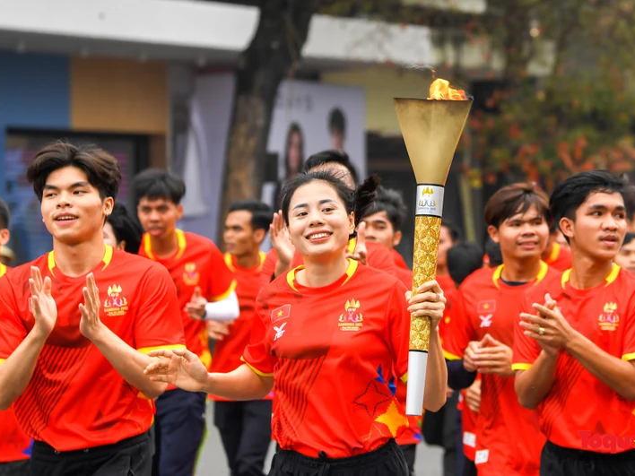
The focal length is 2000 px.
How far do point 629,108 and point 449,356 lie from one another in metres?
23.7

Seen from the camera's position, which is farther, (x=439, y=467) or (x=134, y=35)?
(x=134, y=35)

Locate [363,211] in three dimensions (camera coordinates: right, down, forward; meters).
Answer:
(0.20, -0.12, 8.81)

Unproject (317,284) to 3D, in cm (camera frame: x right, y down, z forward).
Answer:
(0, 20, 837)

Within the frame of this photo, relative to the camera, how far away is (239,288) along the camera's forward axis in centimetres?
1545

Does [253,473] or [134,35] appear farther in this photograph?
[134,35]

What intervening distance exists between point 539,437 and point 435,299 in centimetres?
391

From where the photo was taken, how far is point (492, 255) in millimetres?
13530

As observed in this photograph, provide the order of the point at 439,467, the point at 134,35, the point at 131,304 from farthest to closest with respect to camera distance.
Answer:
the point at 134,35, the point at 439,467, the point at 131,304

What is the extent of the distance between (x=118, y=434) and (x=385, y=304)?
1.47m

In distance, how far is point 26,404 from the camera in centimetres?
882

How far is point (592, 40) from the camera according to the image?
3352 centimetres

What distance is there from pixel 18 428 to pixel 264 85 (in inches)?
576

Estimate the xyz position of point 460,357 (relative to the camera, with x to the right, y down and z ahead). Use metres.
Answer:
(0.81, 0.67, 11.28)

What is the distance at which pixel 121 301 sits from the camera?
8.73m

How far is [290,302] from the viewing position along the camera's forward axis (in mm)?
8387

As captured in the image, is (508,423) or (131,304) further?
(508,423)

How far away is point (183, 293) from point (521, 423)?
391cm

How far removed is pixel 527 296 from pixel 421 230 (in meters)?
2.86

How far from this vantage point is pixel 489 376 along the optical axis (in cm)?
1135

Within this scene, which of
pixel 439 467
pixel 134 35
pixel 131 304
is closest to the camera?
pixel 131 304

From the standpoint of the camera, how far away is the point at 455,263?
15652mm

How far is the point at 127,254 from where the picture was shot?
919cm
